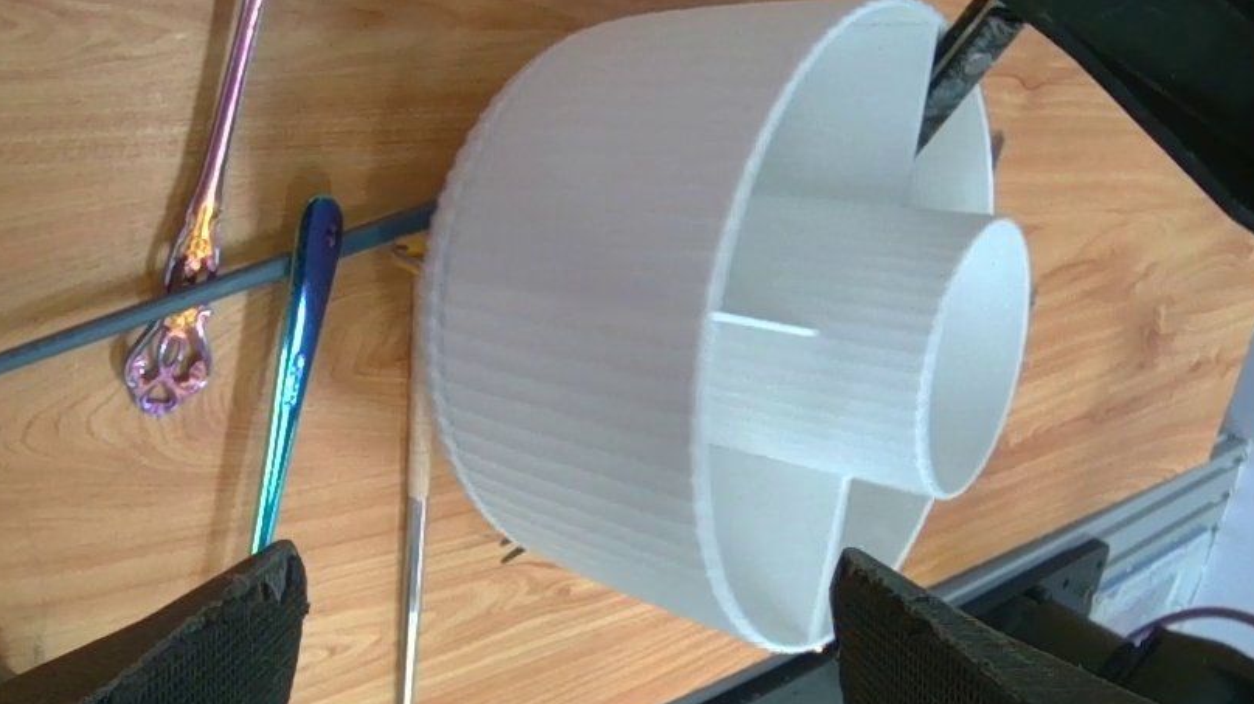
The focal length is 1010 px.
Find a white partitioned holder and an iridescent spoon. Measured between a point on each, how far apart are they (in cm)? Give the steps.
White partitioned holder: at (835, 317), depth ≈ 23.1 cm
Iridescent spoon: at (173, 363), depth ≈ 24.1 cm
Offset in the image plane ≈ 15.6 cm
Depth offset = 24.1 - 23.1 = 1.0 cm
Total distance = √(offset in the image plane² + depth offset²) = √(15.6² + 1.0²) = 15.6 cm
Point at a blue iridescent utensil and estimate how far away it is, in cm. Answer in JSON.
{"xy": [317, 250], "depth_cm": 24.0}
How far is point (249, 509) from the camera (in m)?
0.271
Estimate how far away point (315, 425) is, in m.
0.274
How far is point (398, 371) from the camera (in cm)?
28.3
